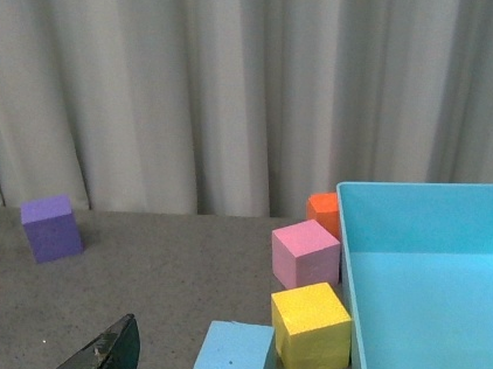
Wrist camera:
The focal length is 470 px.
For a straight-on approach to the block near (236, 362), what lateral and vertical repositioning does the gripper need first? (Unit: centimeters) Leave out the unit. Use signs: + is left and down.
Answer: 4.6, 22.3
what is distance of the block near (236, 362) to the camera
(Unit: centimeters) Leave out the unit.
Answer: 38.4
